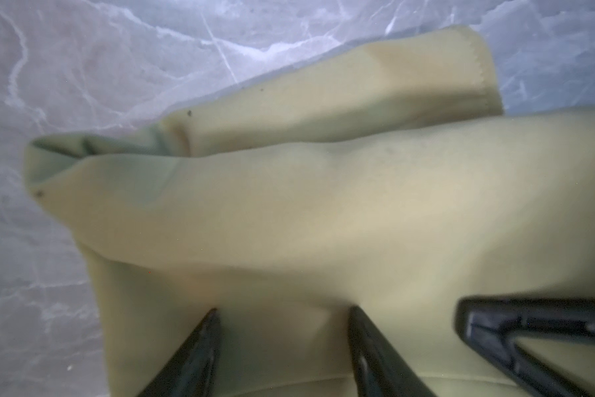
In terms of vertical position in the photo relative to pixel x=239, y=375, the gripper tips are further up.
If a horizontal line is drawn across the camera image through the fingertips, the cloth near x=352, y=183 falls above it.
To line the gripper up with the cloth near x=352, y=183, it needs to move 2.7 cm right.
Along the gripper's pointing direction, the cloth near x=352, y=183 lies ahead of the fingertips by 1.7 cm.
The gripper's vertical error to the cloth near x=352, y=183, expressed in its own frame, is 5.2 cm up.
